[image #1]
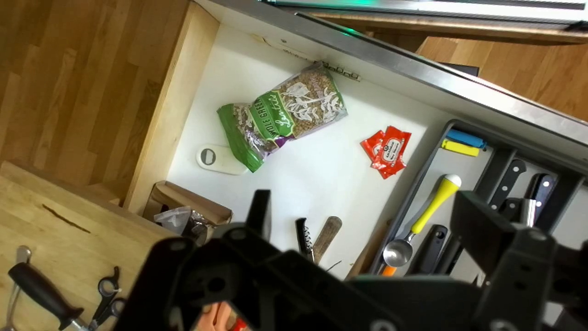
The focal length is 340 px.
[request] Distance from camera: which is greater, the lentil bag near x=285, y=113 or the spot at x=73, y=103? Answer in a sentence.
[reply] Between the lentil bag near x=285, y=113 and the spot at x=73, y=103, the one lying at greater depth is the spot at x=73, y=103.
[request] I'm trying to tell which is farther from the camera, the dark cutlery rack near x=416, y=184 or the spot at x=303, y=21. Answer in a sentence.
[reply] Checking the dark cutlery rack near x=416, y=184 against the spot at x=303, y=21, the farther from the camera turns out to be the dark cutlery rack near x=416, y=184.
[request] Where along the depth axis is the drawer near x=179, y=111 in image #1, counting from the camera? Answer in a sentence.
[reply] Relative to the camera, the drawer near x=179, y=111 in image #1 sits at a depth of 595 mm.
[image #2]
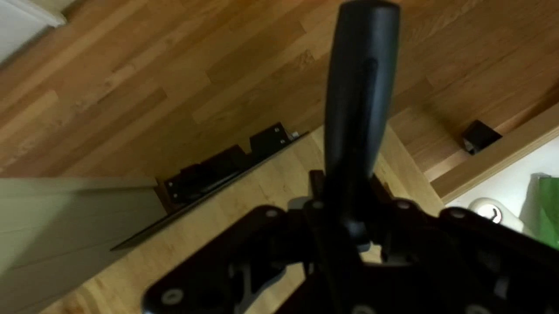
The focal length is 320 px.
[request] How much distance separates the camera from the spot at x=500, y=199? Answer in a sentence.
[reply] In this image, the depth of the spot at x=500, y=199 is roughly 456 mm.
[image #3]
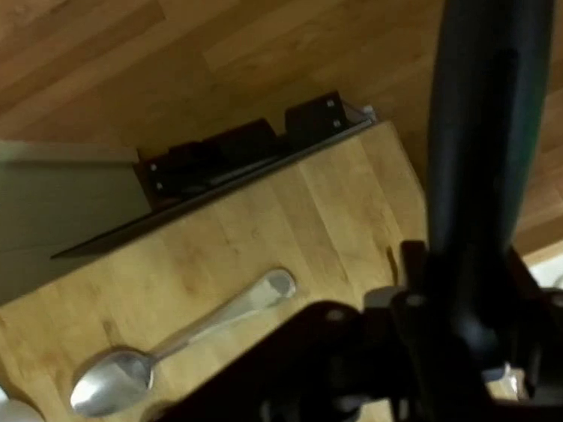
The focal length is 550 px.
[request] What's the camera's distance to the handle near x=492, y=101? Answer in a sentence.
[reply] From the lens, the handle near x=492, y=101 is about 117 mm away.
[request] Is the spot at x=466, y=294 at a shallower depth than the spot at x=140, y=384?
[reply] Yes
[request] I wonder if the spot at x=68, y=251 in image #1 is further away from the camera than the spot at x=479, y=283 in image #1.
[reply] No
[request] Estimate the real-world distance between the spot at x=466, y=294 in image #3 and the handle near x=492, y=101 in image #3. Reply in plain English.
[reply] Straight-line distance, the spot at x=466, y=294 in image #3 to the handle near x=492, y=101 in image #3: 49 mm.
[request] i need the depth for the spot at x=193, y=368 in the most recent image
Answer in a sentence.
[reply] The spot at x=193, y=368 in the most recent image appears at a camera distance of 417 mm.
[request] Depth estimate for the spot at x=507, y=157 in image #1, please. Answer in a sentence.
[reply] The distance from the camera to the spot at x=507, y=157 in image #1 is 533 mm.
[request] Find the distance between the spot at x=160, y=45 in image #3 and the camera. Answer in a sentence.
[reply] The camera sees the spot at x=160, y=45 in image #3 at a depth of 1453 mm.
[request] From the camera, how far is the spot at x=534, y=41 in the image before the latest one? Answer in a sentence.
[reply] In camera coordinates, the spot at x=534, y=41 in the image before the latest one has a depth of 1120 mm.
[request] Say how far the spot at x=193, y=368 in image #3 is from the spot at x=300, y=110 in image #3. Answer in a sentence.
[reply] The actual distance between the spot at x=193, y=368 in image #3 and the spot at x=300, y=110 in image #3 is close to 716 mm.
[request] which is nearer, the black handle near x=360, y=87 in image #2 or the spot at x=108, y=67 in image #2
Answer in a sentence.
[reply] Weighing the black handle near x=360, y=87 in image #2 against the spot at x=108, y=67 in image #2 for camera distance, the nearer is the black handle near x=360, y=87 in image #2.
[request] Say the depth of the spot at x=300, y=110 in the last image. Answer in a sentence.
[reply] Measured from the camera, the spot at x=300, y=110 in the last image is 1055 mm away.
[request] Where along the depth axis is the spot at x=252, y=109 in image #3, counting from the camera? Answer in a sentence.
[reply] The distance from the camera to the spot at x=252, y=109 in image #3 comes out to 1385 mm.
